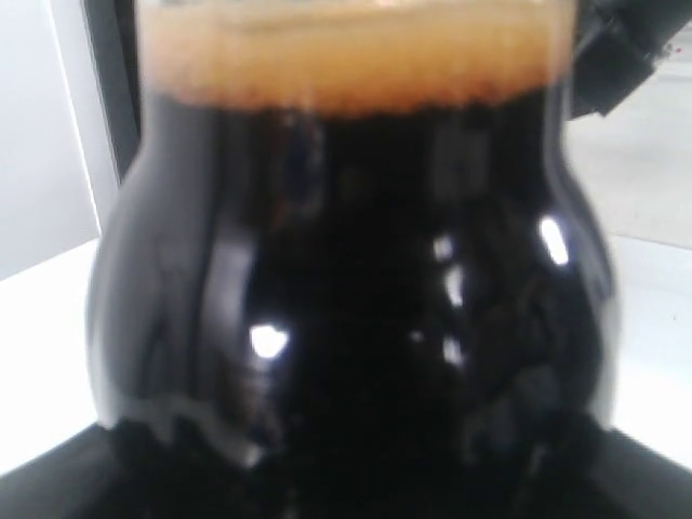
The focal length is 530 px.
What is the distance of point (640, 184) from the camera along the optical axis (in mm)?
685

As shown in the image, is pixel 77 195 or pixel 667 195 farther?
pixel 77 195

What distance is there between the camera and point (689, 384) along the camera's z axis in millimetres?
338

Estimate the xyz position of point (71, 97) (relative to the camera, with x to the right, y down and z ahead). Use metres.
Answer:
(-0.450, -0.228, 0.888)

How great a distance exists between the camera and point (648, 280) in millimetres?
462

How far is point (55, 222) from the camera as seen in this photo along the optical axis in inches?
36.62

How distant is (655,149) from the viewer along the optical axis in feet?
2.667

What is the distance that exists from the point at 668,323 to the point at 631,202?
0.883ft

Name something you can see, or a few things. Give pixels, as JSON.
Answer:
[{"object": "dark bottle", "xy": [358, 291]}]

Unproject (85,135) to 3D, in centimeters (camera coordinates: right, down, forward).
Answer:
(-44.6, -17.3, 92.8)

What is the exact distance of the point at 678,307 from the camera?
1.382 ft

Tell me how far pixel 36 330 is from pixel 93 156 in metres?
0.630

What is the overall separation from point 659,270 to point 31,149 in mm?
883

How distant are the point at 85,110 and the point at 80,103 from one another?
1.5 centimetres

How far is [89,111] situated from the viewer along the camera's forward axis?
921 millimetres

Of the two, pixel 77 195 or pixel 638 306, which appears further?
pixel 77 195

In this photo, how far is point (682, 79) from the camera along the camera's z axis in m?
1.035

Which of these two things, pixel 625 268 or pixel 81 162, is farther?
pixel 81 162
